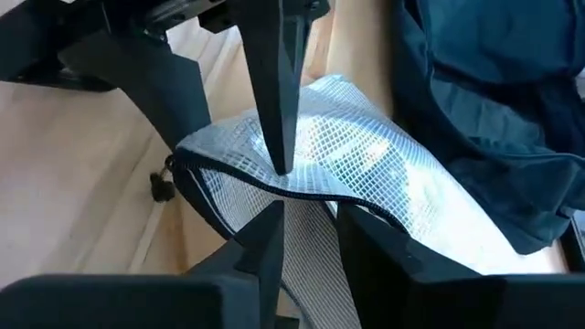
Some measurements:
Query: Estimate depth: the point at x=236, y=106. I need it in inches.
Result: Around 8.7 in.
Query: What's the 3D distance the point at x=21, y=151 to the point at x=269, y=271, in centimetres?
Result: Roughly 15.4 cm.
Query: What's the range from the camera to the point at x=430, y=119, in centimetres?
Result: Approximately 27.9 cm.
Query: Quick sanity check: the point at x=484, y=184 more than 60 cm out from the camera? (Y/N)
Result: N
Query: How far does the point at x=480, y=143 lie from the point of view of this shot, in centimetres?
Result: Looks like 27.4 cm.
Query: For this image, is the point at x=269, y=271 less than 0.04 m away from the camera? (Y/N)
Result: N
